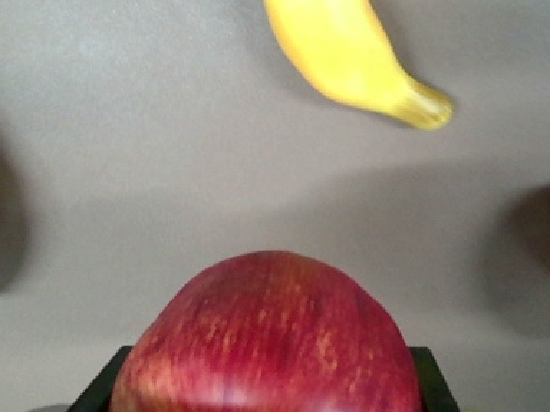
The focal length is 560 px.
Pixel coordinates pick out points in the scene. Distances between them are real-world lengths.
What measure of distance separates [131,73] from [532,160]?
18.1 centimetres

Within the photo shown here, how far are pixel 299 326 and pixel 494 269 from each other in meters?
0.169

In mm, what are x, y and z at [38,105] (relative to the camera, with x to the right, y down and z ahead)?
(-106, -45, 254)

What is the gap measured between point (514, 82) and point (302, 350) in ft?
0.562

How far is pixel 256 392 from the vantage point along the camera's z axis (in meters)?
0.110

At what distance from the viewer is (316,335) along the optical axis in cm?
11.7

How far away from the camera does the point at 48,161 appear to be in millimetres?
262

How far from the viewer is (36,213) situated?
270mm

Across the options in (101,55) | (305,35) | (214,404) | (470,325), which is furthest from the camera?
(470,325)

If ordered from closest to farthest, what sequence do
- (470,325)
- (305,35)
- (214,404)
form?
1. (214,404)
2. (305,35)
3. (470,325)

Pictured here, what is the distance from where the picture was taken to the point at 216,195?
259mm

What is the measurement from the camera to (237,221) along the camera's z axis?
0.859 feet

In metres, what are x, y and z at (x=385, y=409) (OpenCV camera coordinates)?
(0.022, 0.041, 0.113)

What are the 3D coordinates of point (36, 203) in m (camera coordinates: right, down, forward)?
(-0.112, -0.002, 0.269)

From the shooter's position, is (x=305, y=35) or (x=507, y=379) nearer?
(x=305, y=35)

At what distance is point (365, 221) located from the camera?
0.255 m

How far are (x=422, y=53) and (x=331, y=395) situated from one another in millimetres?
165

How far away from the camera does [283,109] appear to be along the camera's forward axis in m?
0.244

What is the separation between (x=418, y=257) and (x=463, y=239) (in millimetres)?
22

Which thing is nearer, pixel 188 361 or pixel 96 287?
pixel 188 361

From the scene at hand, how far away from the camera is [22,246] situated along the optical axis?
277mm

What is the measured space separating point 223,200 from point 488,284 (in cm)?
13.1
